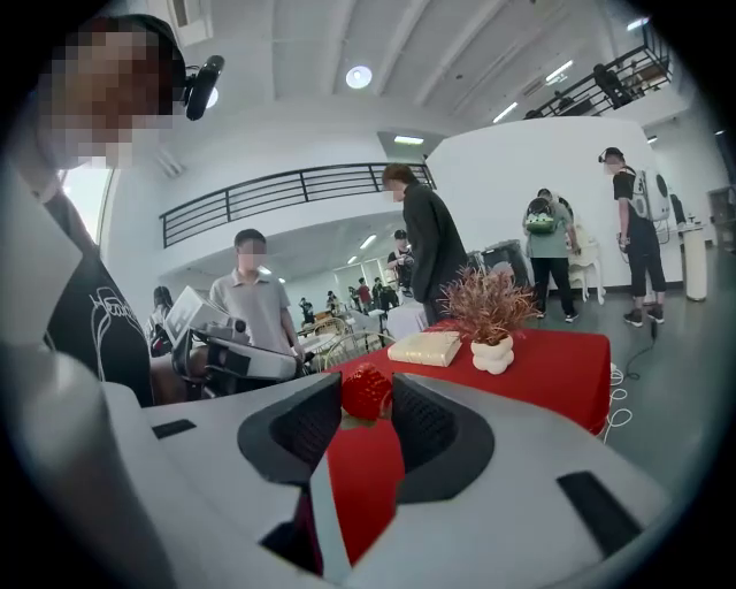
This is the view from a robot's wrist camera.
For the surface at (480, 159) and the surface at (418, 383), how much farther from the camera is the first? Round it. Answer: roughly 231 cm
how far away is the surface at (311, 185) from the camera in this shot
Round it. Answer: roughly 303 cm
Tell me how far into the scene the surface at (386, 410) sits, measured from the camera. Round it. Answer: roughly 10 cm
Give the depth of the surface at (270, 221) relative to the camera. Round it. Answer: roughly 271 cm
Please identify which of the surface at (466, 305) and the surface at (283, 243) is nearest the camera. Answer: the surface at (466, 305)
